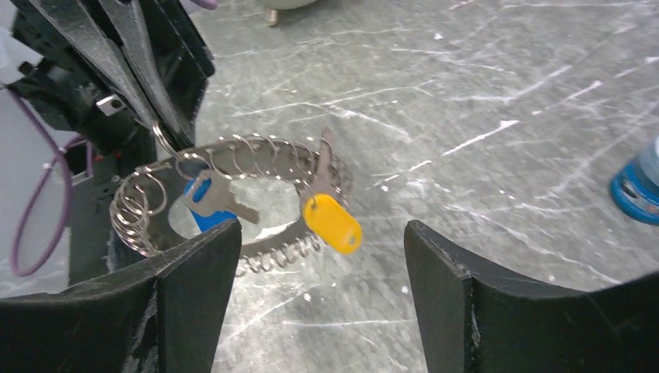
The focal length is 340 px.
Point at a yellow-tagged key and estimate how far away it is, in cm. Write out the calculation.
Pixel: (330, 221)
Endpoints: (308, 199), (357, 248)
Size in pixels = sqrt((357 - 308)^2 + (248 - 199)^2) = 69 px
Physical size ≈ 3.7 cm
Depth = focal length * physical size / size in pixels = 340 * 3.7 / 69 = 18.2 cm
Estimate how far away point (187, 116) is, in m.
0.185
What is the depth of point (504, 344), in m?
0.062
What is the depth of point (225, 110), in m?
0.486
